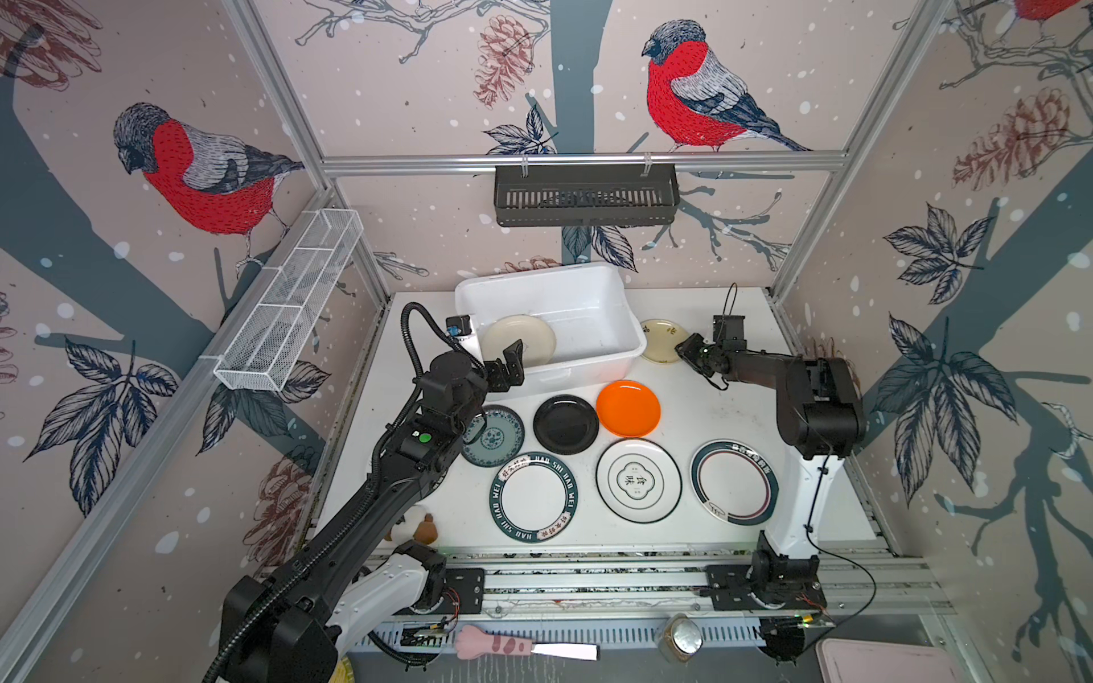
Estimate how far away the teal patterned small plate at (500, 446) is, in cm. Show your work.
Edges: (474, 464), (526, 429)
Actual size ≈ 13.4 cm
Size in pixels = √((526 - 474)² + (464 - 429)²) = 63 px
Focal length ≈ 410 px
Distance from the camera = focal length · actual size / size in pixels = 410 · 13.4 / 63 = 87.2 cm
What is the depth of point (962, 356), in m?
0.68
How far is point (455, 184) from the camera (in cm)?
104.3
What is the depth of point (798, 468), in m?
0.59
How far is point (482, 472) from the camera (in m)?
0.89
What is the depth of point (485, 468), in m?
0.89
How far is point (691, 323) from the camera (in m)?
1.18
